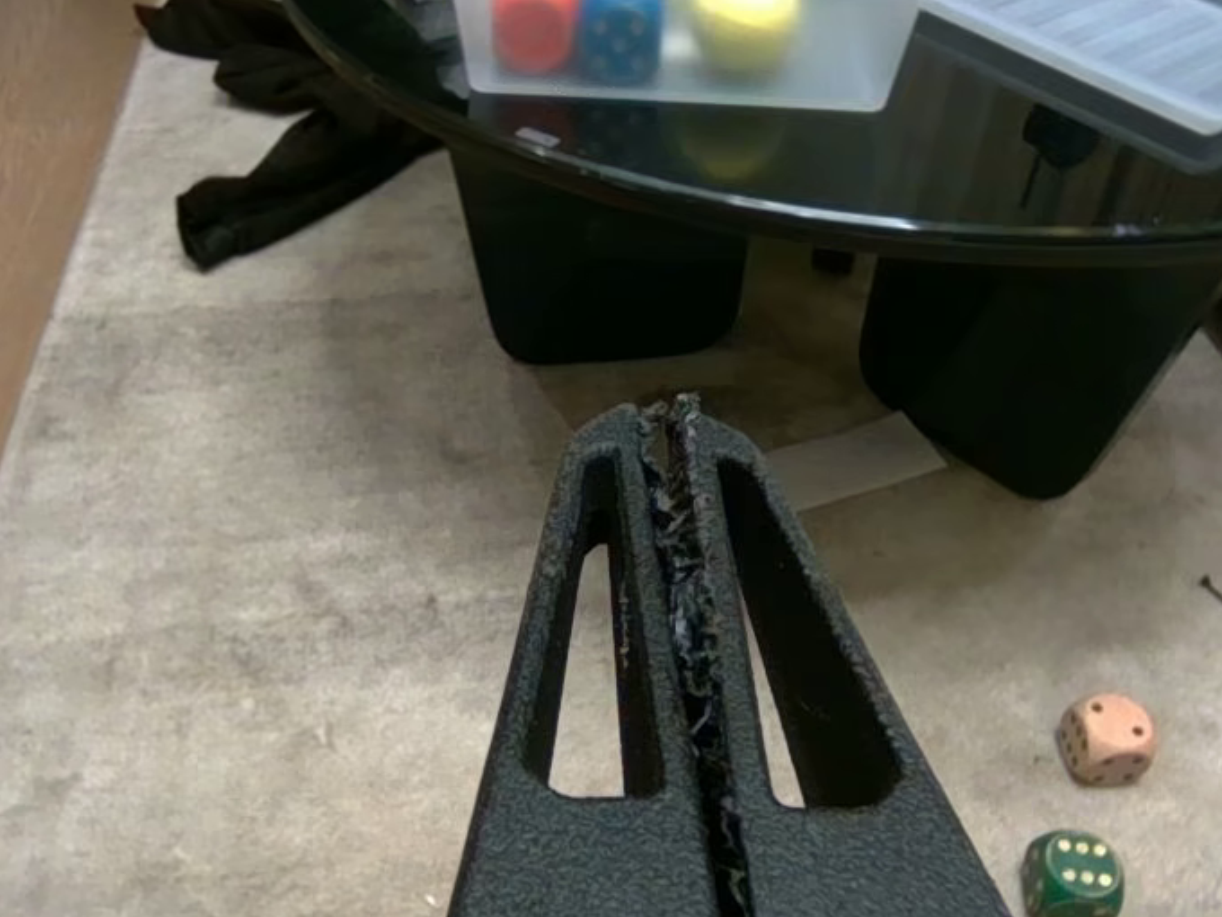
1. How much is the width of the cream die at (1104, 741)? Reply in plain English.
roughly 6.3 centimeters
2. Let me check the distance from the cream die at (1104, 741) to the dark green die at (1071, 883). Reply in plain English.
Just about 12.1 centimeters.
